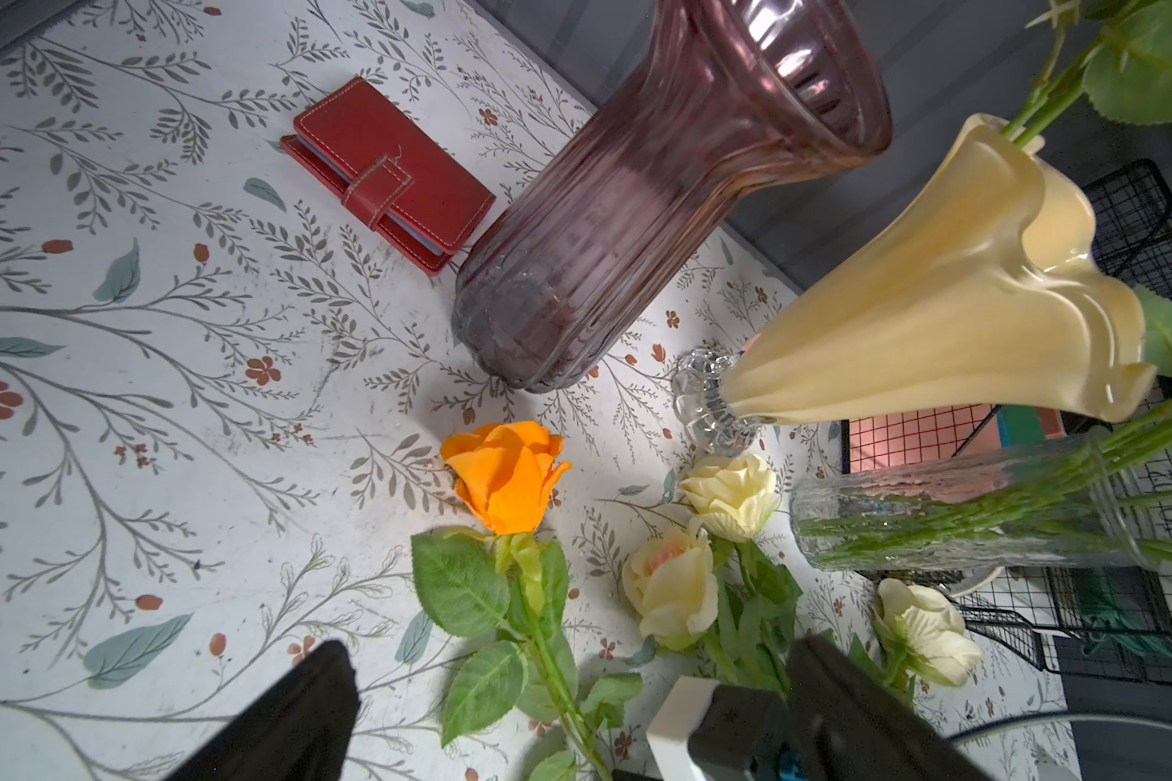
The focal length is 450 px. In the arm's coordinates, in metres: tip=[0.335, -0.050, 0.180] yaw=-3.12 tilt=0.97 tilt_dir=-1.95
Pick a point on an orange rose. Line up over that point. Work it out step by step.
Orange rose: at (505, 476)
Where the gripper would land: (403, 629)
Offset right in the image ≈ 0.028 m
Offset up in the image ≈ 0.064 m
Image right, in the arm's axes = (cos(yaw), sin(yaw)) = (cos(-3.12), sin(-3.12)) = (-1.000, -0.022)
Image up, in the arm's axes = (-sin(yaw), cos(yaw)) = (0.022, -1.000)
Move = offset right × image right + offset up × image up = 0.028 × (-1.000, -0.022) + 0.064 × (0.022, -1.000) = (-0.027, -0.065) m
Goal = tip + move = (0.335, -0.050) + (-0.027, -0.065) = (0.308, -0.115) m
Length of the move = √((-0.027)² + (-0.065)²) = 0.070 m
Already lined up (within 0.02 m)? 0.070 ≥ 0.02, so no
